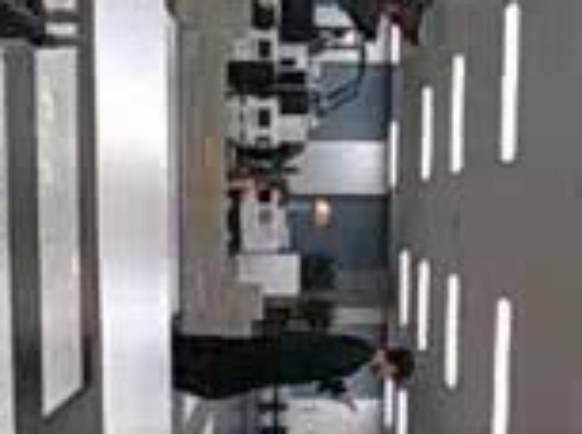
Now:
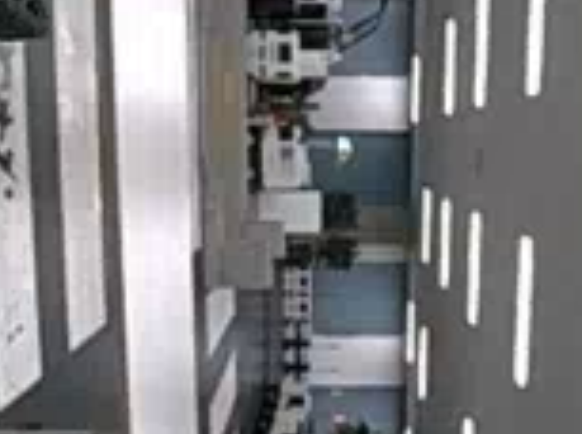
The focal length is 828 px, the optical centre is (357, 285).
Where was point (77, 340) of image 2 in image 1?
[51, 405]
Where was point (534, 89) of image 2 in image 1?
[508, 154]
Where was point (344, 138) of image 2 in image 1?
[322, 202]
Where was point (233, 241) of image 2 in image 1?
[213, 305]
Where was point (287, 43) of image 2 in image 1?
[266, 108]
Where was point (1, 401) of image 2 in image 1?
out of view
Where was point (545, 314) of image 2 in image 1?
[523, 376]
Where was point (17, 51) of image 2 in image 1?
out of view
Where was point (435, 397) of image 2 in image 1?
out of view
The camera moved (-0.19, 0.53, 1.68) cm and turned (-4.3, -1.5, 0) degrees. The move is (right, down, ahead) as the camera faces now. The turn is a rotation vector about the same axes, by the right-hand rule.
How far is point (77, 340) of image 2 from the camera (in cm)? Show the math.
Same point in image 1: (51, 405)
Lens distortion: small
Without the rotation = (51, 405) rotated by (4.3, 1.5, 0) degrees = (78, 341)
Shift in x = 78 - 77 = 1 px, too small to triangulate
Depth: about 343.1 cm
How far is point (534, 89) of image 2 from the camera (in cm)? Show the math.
Same point in image 1: (508, 154)
Lens distortion: small
Without the rotation = (508, 154) rotated by (4.3, 1.5, 0) degrees = (533, 89)
Shift in x = 533 - 534 = -1 px, too small to triangulate
Depth: about 671.8 cm
